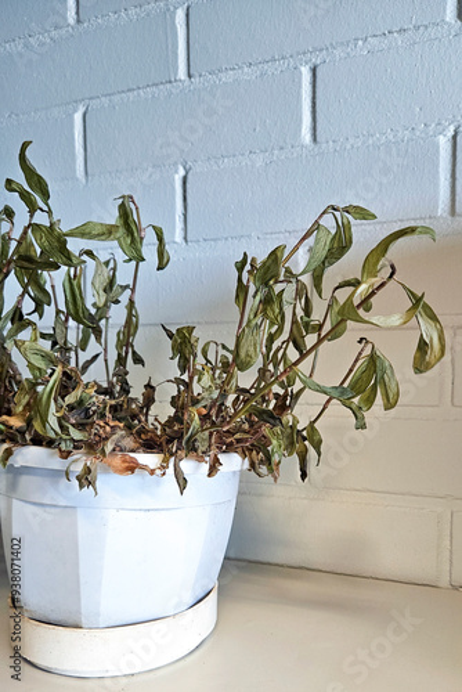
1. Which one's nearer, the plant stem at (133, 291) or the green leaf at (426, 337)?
The green leaf.
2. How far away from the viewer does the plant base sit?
663 mm.
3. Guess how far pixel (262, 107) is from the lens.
922 mm.
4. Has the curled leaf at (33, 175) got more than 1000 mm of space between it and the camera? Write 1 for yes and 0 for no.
0
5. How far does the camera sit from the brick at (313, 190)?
903 mm.
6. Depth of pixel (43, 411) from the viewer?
621 mm.
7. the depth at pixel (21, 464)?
654 mm.
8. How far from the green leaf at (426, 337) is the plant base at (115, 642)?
320 mm.
